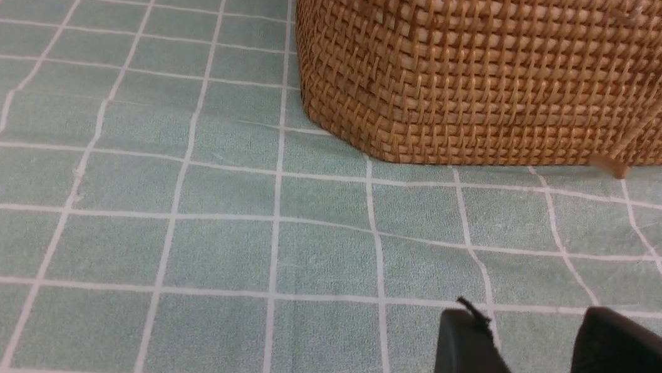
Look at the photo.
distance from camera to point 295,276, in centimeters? 23.9 cm
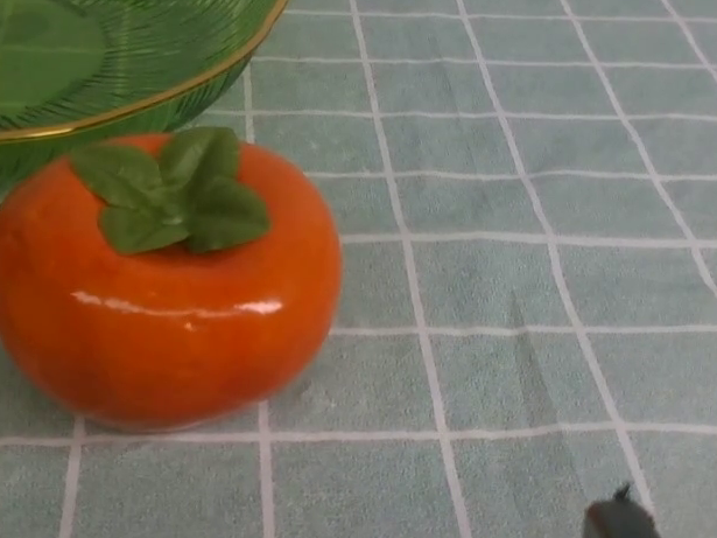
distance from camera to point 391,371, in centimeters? 29.6 cm
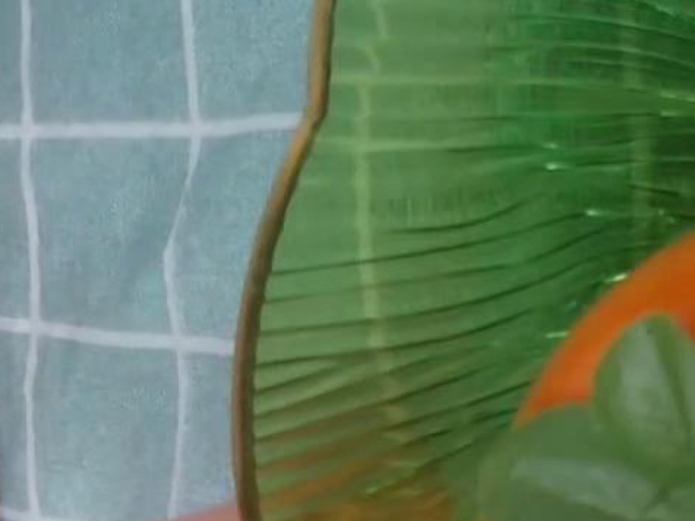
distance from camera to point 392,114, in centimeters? 17.9 cm
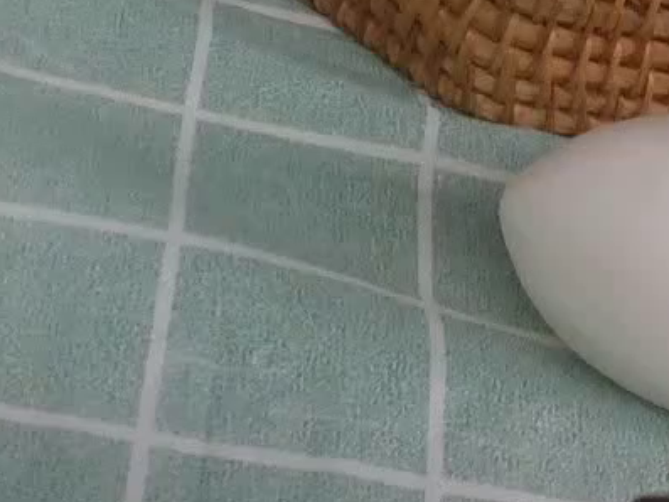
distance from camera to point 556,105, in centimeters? 30.1 cm
